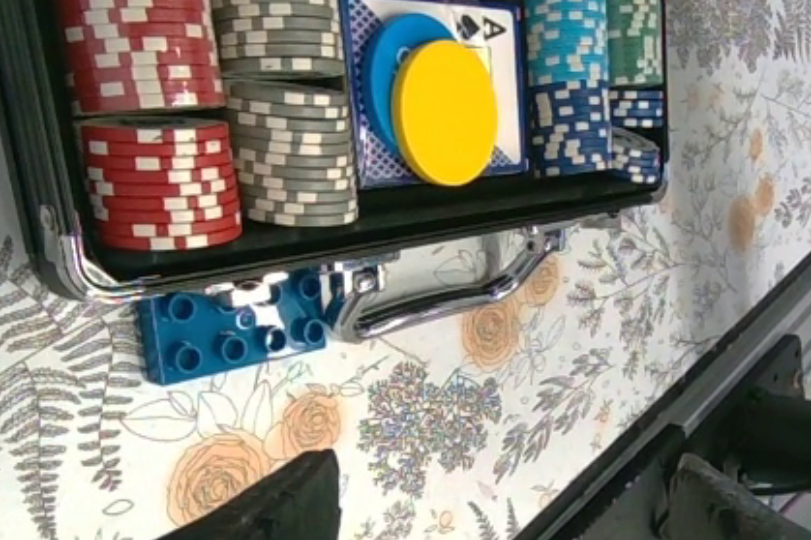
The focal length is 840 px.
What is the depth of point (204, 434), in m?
0.280
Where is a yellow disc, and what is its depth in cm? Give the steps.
Pixel: (446, 107)
Endpoints: (444, 41), (444, 184)
Size in the image = 184 - 41 = 143 px
Physical size ≈ 4.9 cm
Distance = focal length · physical size / size in the image = 840 · 4.9 / 143 = 28.8 cm
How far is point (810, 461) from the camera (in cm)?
53.6
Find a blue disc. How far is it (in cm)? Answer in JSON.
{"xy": [411, 30], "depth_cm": 28.4}
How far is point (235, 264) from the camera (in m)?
0.245
